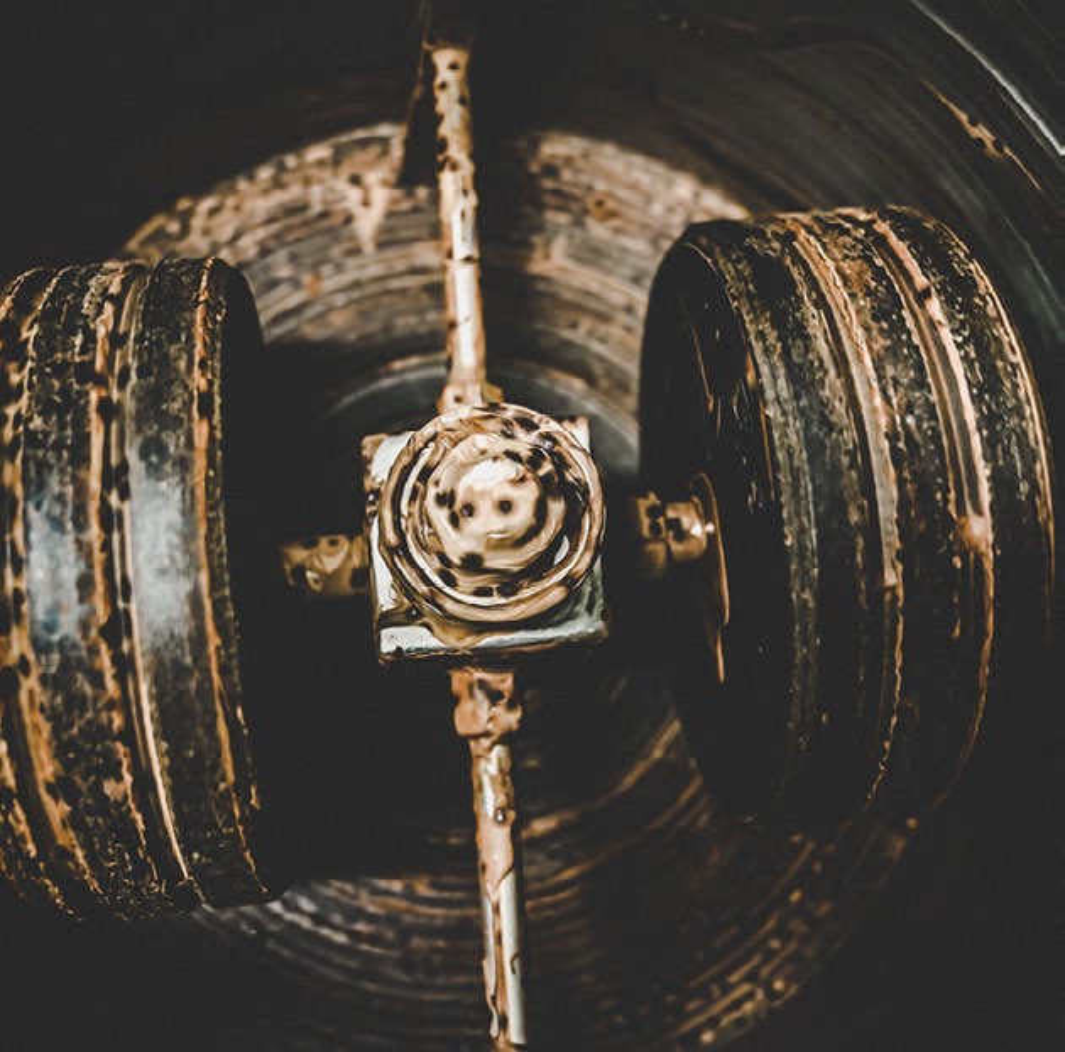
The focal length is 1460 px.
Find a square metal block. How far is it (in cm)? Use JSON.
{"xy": [452, 633], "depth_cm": 43.3}
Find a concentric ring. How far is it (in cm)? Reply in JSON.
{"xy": [492, 515], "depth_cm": 39.6}
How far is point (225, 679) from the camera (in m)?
0.42
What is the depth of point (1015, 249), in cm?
52.6
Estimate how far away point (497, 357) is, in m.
0.62
